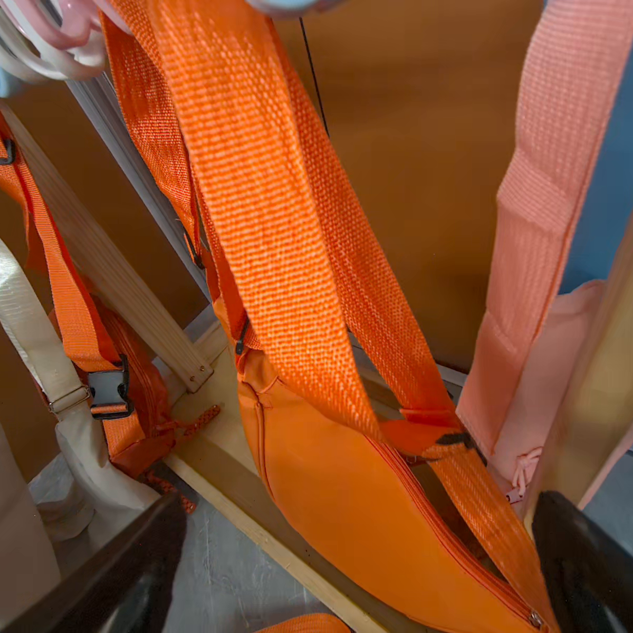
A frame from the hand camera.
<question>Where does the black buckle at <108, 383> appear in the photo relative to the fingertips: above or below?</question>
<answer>Above.</answer>
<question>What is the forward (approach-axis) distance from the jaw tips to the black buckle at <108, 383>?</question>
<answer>242 millimetres.</answer>
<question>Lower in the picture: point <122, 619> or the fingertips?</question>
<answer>Point <122, 619>.</answer>
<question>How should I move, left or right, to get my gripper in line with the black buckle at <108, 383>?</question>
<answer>Left.</answer>
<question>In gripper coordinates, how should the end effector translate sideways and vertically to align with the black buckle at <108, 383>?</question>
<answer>Left 271 millimetres; down 148 millimetres.</answer>
